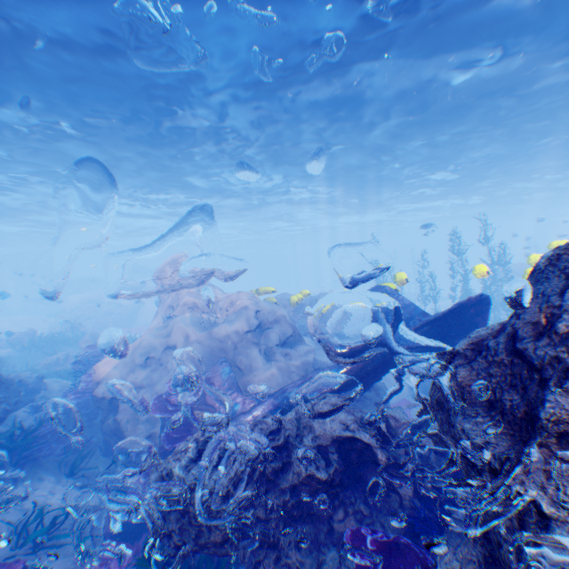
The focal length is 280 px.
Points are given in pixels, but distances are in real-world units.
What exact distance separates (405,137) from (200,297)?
15103mm

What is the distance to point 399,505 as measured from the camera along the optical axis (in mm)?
4164

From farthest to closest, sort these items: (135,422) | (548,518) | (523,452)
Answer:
(135,422) > (523,452) > (548,518)

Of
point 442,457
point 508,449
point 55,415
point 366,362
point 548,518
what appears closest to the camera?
point 548,518

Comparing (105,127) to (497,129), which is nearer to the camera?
(105,127)

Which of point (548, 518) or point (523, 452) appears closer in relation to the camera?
point (548, 518)

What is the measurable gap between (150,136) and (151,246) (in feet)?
166

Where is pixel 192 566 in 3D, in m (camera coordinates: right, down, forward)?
(-1.49, 4.58, 4.62)

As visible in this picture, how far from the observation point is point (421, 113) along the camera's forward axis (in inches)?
569

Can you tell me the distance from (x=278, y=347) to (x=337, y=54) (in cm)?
1066

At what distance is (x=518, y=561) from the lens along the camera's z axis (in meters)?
1.76

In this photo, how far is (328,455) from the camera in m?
4.40

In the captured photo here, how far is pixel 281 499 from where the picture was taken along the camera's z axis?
416 centimetres

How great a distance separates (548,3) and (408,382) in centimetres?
1442

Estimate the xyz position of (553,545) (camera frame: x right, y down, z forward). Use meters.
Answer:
(1.53, 1.49, 1.62)

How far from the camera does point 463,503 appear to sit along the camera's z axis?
13.3ft

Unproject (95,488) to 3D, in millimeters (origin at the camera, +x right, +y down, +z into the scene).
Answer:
(-5442, 5878, 8195)

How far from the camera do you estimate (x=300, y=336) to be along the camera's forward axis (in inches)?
435

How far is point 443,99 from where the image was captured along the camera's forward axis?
43.7 feet

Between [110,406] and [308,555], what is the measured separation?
8479 millimetres

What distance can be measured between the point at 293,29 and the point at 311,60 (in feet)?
4.92

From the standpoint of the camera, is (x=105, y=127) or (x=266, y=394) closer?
(x=266, y=394)

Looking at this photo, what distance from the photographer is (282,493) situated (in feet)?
13.7
